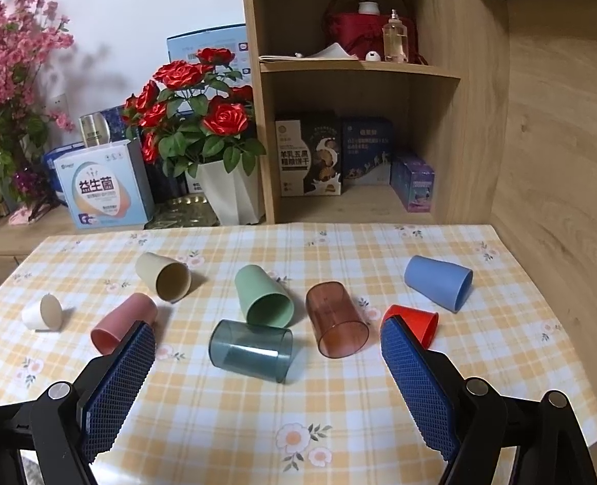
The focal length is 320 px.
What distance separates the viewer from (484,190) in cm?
64.8

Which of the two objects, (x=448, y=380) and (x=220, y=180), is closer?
(x=448, y=380)

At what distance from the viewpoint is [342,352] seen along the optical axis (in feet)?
1.333

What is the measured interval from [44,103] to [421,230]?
1.363m

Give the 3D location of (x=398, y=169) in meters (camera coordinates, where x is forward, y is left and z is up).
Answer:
(0.844, -0.284, 0.202)

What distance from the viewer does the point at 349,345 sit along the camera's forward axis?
40.9 cm

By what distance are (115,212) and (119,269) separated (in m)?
0.283

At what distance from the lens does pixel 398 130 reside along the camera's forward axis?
2.986ft

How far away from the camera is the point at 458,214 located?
68.5cm

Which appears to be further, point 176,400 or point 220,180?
point 220,180

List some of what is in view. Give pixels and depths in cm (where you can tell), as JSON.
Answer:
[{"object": "beige cup", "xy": [162, 276], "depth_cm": 50.3}, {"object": "blue cup", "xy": [439, 282], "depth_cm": 45.5}, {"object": "pink cup", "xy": [118, 322], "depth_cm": 37.5}, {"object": "brown clear cup", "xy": [336, 319]}, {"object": "green cup", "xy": [262, 295]}, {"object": "red cup", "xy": [417, 321], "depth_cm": 38.2}]

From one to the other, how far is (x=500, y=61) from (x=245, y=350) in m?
0.719

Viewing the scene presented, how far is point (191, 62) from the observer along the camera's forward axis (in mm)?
758

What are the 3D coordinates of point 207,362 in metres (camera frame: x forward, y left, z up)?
(0.401, 0.123, -0.166)

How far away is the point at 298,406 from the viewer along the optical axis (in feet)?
1.132

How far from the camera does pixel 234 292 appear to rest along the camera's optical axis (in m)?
0.526

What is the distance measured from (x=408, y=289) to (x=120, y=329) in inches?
17.91

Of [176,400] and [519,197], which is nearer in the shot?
[176,400]
